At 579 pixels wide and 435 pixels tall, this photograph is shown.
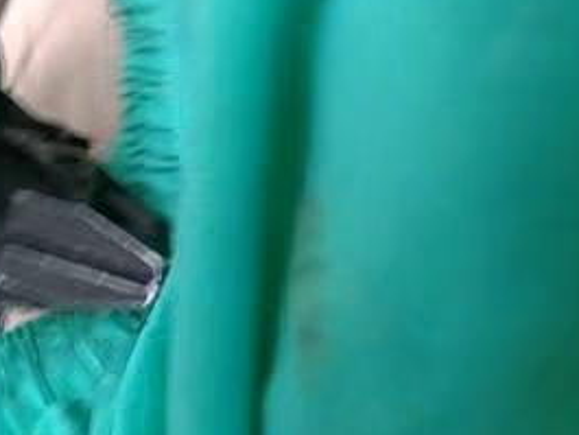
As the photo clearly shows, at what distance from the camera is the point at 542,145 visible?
7.3 cm

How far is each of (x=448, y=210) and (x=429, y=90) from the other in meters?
0.011

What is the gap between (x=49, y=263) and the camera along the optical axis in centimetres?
17.2

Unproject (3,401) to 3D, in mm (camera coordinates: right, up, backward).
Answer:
(-52, -33, -152)

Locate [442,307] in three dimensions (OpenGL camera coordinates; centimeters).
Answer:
(1.3, -0.8, -7.4)

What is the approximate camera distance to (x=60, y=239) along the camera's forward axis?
17.0 cm

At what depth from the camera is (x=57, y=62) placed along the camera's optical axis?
351mm

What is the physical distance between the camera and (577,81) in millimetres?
73

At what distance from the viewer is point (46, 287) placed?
17.3cm

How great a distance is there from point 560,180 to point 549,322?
0.012 m

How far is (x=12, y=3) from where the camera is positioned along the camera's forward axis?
0.425 metres

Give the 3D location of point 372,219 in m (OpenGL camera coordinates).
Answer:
(0.008, 0.000, -0.078)

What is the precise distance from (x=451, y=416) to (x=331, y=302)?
0.015 metres

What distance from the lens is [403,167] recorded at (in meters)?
0.078

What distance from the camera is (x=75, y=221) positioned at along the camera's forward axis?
0.552ft
